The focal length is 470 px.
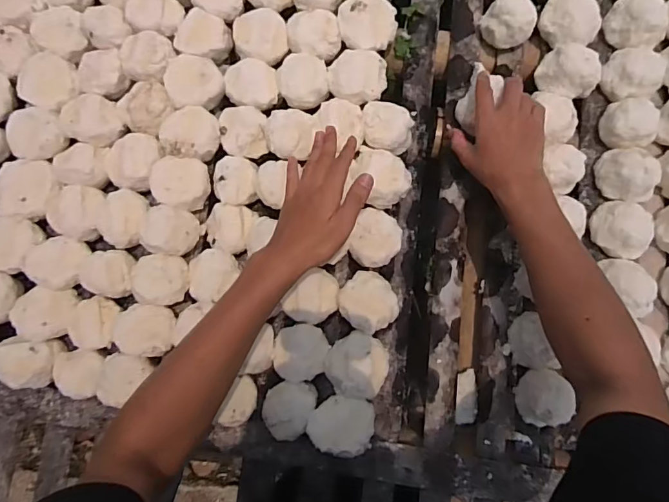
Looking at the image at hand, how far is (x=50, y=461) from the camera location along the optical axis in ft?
1.954

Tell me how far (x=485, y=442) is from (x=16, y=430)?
1.936 ft

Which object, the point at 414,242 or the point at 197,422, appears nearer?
the point at 197,422

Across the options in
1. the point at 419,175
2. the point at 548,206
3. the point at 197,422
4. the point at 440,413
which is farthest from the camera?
the point at 419,175

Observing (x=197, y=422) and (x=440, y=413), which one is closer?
(x=197, y=422)

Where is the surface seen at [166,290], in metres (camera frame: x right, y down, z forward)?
(-0.207, 0.049, 0.579)

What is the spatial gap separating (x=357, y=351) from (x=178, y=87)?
1.364ft

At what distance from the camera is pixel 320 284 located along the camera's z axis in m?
0.583

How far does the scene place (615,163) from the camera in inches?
23.11

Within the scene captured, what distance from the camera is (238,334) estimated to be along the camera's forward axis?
47.0 cm

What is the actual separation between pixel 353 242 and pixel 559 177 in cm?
26.8

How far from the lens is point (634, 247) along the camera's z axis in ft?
1.873

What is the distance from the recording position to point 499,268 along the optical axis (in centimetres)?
62.0

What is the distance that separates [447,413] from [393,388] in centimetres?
7.2

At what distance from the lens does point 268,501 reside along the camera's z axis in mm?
584

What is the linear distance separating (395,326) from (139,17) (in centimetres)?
54.0

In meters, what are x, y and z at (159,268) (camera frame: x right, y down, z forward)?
(-0.217, 0.021, 0.583)

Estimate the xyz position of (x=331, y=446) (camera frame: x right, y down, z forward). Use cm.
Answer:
(-0.3, 22.2, 53.2)

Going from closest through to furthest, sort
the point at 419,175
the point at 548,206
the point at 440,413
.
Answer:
1. the point at 548,206
2. the point at 440,413
3. the point at 419,175

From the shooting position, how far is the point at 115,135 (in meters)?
0.624

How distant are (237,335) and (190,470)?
3.414 ft

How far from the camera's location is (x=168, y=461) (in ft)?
1.364
